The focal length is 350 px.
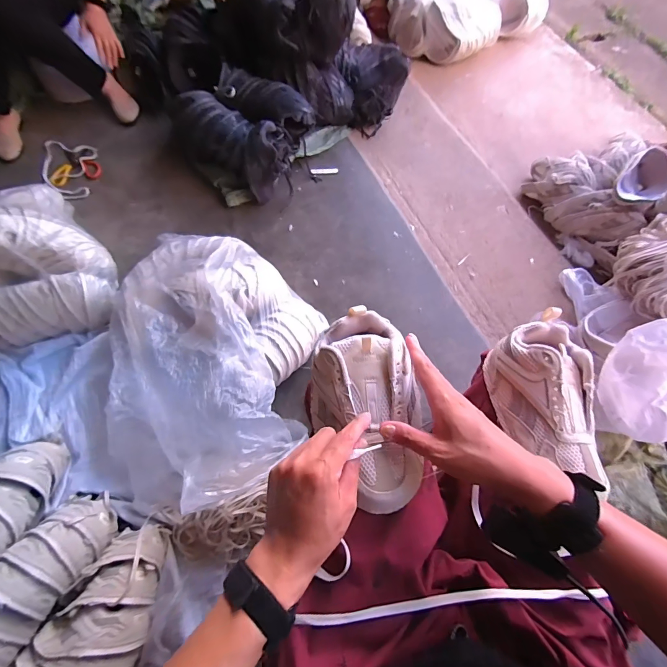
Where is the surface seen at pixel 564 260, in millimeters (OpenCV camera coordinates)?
(712, -225, 1073)

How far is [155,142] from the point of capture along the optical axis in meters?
1.22

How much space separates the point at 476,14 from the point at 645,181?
0.88 m

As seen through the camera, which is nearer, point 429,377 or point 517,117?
point 429,377

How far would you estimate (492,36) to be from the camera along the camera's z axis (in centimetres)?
140.1

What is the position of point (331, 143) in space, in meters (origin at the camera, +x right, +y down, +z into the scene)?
(-0.005, -0.648, 1.187)

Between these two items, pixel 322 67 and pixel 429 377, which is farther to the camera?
pixel 322 67

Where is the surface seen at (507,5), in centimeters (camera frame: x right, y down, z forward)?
(69.4, -130.3, 138.4)

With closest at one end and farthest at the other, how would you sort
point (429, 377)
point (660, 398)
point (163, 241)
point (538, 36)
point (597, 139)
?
point (429, 377)
point (660, 398)
point (163, 241)
point (597, 139)
point (538, 36)

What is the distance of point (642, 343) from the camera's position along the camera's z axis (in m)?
0.73

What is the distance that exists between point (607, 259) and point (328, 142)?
956 mm

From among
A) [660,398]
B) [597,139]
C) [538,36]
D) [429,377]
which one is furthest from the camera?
[538,36]

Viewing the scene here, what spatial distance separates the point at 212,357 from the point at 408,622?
1.804 ft

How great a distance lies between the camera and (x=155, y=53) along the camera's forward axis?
3.924 ft

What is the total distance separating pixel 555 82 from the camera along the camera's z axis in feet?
4.66

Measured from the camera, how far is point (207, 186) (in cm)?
110.7

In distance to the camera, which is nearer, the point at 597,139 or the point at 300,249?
the point at 300,249

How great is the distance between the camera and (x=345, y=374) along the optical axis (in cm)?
37.6

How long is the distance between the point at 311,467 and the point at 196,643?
0.15 metres

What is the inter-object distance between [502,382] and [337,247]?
2.424 ft

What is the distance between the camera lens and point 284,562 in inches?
11.66

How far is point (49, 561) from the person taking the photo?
630mm

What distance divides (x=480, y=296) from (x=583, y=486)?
79.2 centimetres
